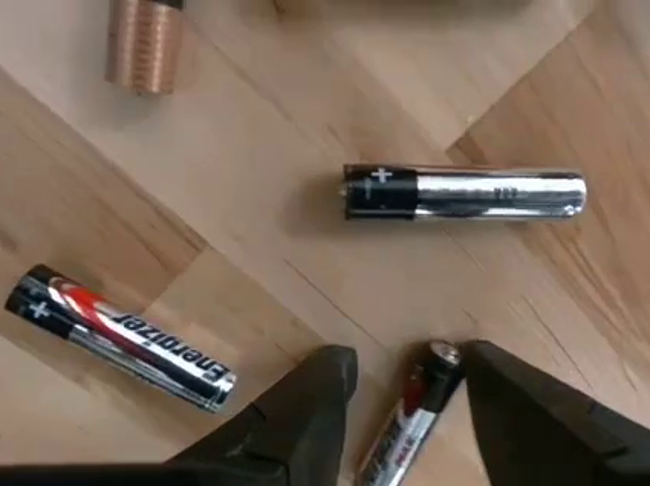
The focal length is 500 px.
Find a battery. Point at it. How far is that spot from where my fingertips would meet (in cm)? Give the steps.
Where the fingertips would meet: pixel (413, 360), depth ≈ 10.9 cm
Battery: pixel (69, 311), depth ≈ 9.1 cm
Forward = object depth − fingertip depth = 9.1 − 10.9 = -1.8 cm
Right of the fingertips ≈ -6.5 cm
Down from the fingertips ≈ -1.2 cm
Straight-line distance = √(forward² + right² + down²) = √((-1.8)² + (-6.5)² + (-1.2)²) = 6.9 cm
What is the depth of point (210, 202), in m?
0.089
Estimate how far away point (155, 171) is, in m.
0.086
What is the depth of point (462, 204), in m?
0.087
